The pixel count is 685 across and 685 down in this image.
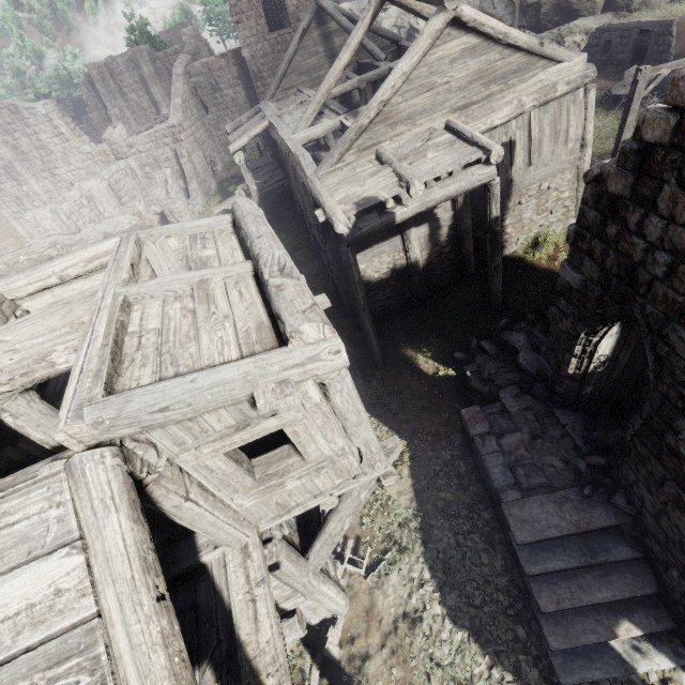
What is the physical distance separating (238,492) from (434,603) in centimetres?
653

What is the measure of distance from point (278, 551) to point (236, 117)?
3340cm

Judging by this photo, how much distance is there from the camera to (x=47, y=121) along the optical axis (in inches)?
989

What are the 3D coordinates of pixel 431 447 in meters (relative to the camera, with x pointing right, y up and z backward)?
(2.69, -3.17, -10.30)

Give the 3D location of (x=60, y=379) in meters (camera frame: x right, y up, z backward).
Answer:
(-7.49, -0.98, -9.10)

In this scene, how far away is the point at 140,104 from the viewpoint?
32.1 metres

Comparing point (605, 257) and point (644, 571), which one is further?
point (644, 571)

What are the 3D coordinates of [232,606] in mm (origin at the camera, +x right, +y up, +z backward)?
(-1381, -3322, -4312)

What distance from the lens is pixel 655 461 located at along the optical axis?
19.9 ft

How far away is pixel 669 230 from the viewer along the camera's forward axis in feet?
15.6

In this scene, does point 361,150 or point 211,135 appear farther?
point 211,135

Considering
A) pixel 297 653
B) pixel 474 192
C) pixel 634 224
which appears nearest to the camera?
pixel 634 224

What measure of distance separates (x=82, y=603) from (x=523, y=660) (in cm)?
850

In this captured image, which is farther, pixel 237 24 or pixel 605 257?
pixel 237 24

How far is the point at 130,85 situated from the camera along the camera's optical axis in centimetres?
3109

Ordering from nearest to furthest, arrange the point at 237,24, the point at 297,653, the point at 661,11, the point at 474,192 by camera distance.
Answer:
the point at 297,653 → the point at 474,192 → the point at 661,11 → the point at 237,24

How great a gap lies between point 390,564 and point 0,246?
39.9 meters

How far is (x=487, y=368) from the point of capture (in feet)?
35.8

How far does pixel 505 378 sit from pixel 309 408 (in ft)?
27.3

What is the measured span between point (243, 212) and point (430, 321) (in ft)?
29.1

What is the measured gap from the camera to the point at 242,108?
93.2 feet

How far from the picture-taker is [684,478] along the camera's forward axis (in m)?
5.54

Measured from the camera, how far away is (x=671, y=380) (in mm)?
5320
